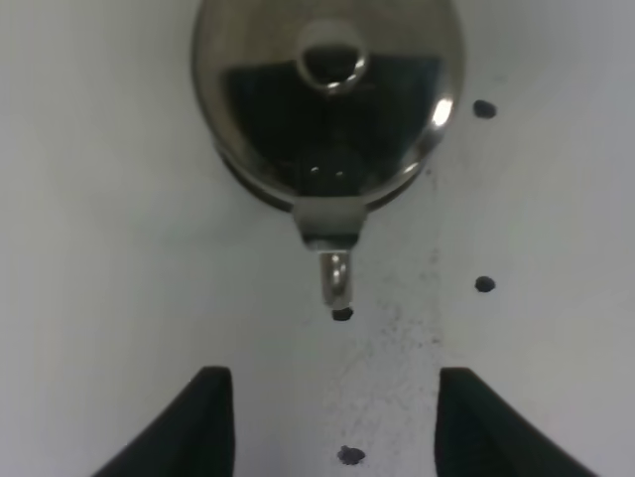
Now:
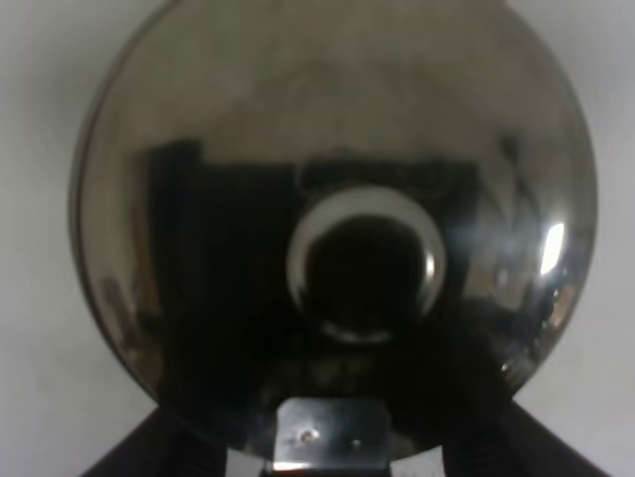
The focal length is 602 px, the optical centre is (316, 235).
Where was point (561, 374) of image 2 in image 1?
[531, 246]
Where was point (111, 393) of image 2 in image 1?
[202, 263]
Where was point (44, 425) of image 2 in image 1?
[156, 287]
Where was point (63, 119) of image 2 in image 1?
[169, 72]
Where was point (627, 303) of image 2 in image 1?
[581, 191]
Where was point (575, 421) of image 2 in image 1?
[546, 284]
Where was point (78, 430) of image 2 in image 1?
[180, 291]
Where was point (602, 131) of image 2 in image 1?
[550, 62]
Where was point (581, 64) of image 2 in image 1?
[530, 14]
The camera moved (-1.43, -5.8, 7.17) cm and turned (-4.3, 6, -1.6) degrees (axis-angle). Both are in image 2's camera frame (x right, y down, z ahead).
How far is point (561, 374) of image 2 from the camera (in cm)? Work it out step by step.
Match in image 1: (531, 246)
Lens distortion: small
With the camera's turn undone = (531, 246) rotated by (4.3, -6, 1.6) degrees = (463, 206)
Parallax in y = 206 - 374 = -168 px
Pixels from centre = 206 - 235 = -29 px
Depth = (focal length * move down - pixels from centre * move ahead) / parallax = (602 * (-5.8) - (-29) * 7.17) / (-168) = (-3491.6 - (-207.93)) / (-168) = -3283.67 / (-168) = 19.5 cm
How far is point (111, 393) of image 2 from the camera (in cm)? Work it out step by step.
Match in image 1: (202, 263)
Lens distortion: small
With the camera's turn undone = (202, 263) rotated by (4.3, -6, 1.6) degrees = (135, 214)
Parallax in y = 214 - 393 = -179 px
Pixels from centre = 214 - 235 = -21 px
Depth = (focal length * move down - pixels from centre * move ahead) / parallax = (602 * (-5.8) - (-21) * 7.17) / (-179) = (-3491.6 - (-150.57)) / (-179) = -3341.03 / (-179) = 18.7 cm
